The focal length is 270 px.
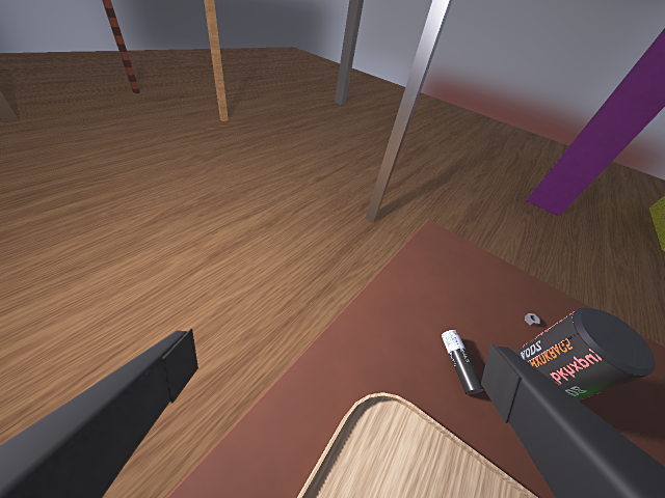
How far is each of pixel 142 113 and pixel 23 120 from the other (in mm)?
693

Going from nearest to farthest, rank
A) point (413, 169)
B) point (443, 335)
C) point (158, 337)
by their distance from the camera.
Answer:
point (443, 335) < point (158, 337) < point (413, 169)

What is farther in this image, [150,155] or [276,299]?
[150,155]

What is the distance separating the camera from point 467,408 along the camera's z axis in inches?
11.64

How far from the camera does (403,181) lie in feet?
6.634

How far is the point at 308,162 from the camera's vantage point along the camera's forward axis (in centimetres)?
199.4

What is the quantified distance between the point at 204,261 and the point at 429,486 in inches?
46.51

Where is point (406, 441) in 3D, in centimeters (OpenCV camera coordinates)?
(7.3, 19.0, 26.2)

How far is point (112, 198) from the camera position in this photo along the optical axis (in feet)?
4.581

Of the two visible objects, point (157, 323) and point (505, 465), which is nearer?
point (505, 465)

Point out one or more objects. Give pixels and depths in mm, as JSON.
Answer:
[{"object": "can", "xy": [589, 353], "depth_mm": 236}, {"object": "battery", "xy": [461, 362], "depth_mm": 313}, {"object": "nut", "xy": [532, 320], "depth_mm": 388}]

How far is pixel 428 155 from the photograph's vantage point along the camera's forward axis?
2440 millimetres

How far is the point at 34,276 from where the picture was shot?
102.8 centimetres

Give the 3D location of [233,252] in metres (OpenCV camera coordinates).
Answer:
(-0.473, 0.017, 1.267)

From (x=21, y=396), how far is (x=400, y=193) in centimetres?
195.9

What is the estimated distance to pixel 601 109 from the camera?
161.6cm

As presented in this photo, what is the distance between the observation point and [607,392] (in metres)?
0.335

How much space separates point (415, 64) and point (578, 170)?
156.4 centimetres
